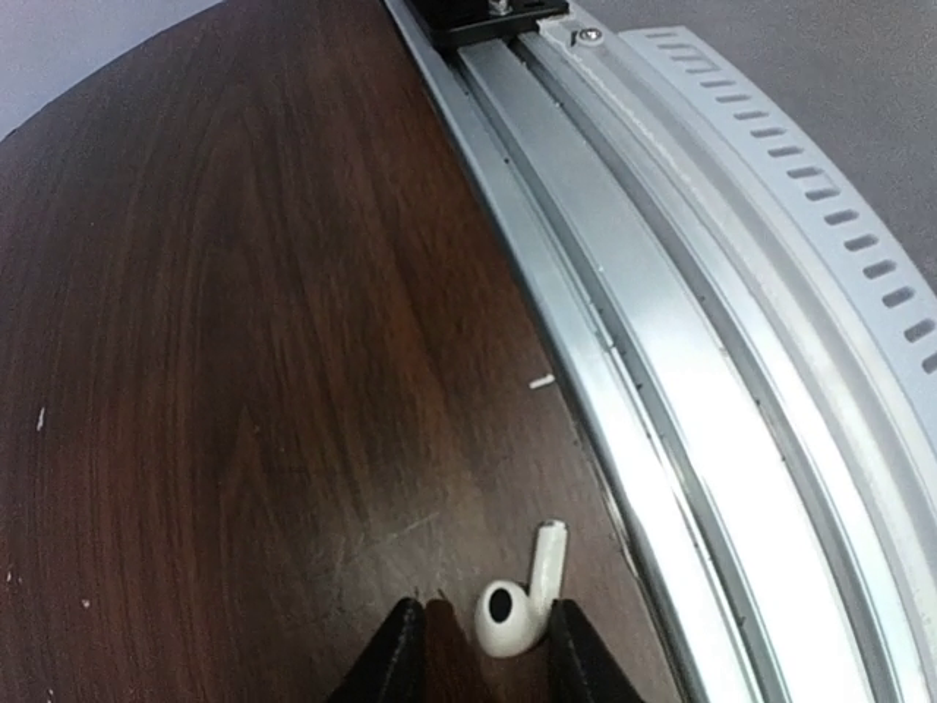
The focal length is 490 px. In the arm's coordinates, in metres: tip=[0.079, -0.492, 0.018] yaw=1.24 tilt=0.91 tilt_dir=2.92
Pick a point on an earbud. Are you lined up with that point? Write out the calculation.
Earbud: at (513, 615)
Where the gripper would land if lowered vertically: (487, 622)
Error right in the picture ≈ 0.005 m
Error up in the picture ≈ 0.002 m
Picture right, in the arm's axes = (cos(yaw), sin(yaw)) = (cos(1.24), sin(1.24)) = (0.325, 0.946)
Picture up, in the arm's axes = (-sin(yaw), cos(yaw)) = (-0.946, 0.325)
Move = error right × picture right + error up × picture up = 0.005 × (0.325, 0.946) + 0.002 × (-0.946, 0.325) = (0.000, 0.005) m
Goal = tip + move = (0.079, -0.492) + (0.000, 0.005) = (0.079, -0.487) m
Distance to move = √(0.000² + 0.005²) = 0.005 m
Lined up (within 0.02 m)? 0.005 < 0.02, so yes
